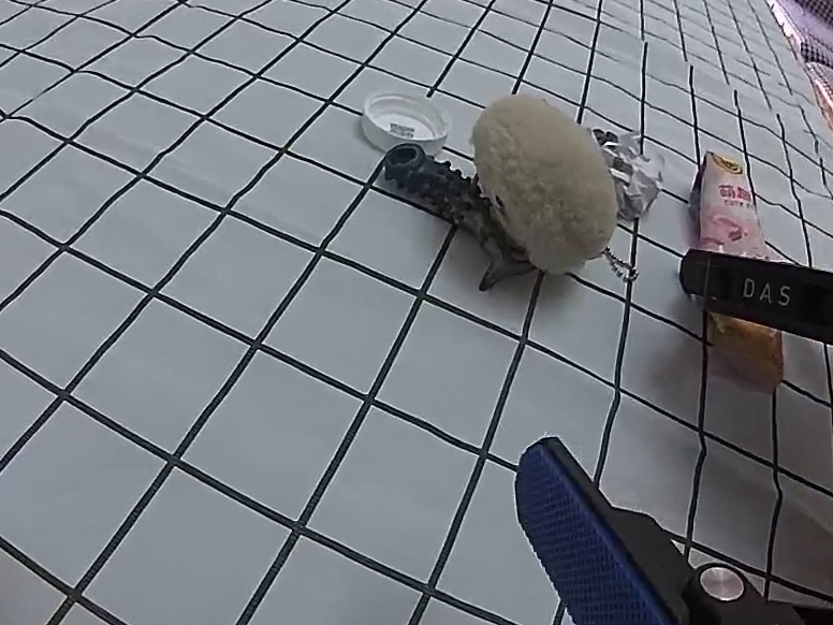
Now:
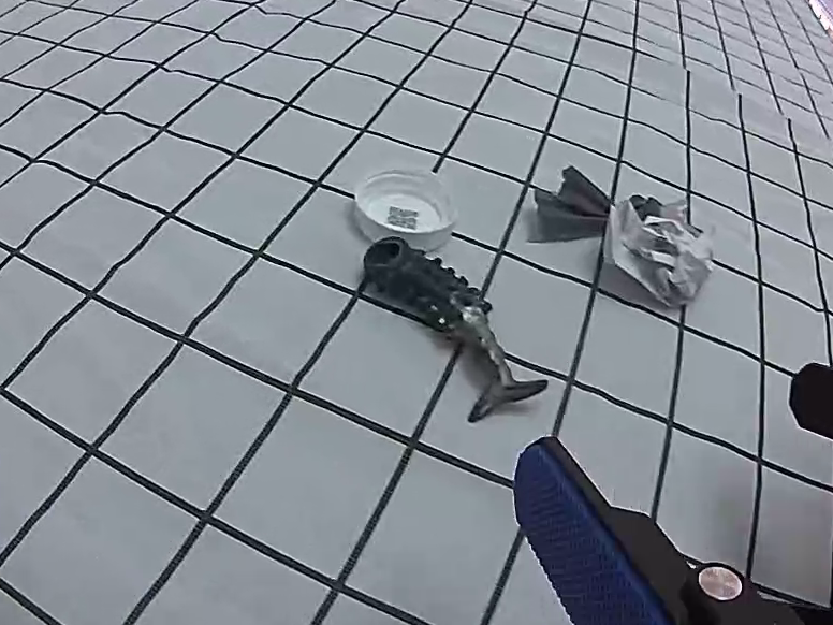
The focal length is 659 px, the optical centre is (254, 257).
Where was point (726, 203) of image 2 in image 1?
[675, 148]
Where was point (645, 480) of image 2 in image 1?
[610, 341]
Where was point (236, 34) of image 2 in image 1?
out of view
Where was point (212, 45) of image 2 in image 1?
out of view
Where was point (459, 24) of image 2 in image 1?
out of view
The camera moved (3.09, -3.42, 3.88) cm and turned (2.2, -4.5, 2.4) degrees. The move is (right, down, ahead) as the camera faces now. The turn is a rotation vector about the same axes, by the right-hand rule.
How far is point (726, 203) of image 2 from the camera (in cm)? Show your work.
In image 1: (675, 148)
Lens distortion: too large to triangulate
Depth: about 26.2 cm
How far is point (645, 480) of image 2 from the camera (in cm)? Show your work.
In image 1: (610, 341)
Lens distortion: too large to triangulate
Depth: about 16.7 cm
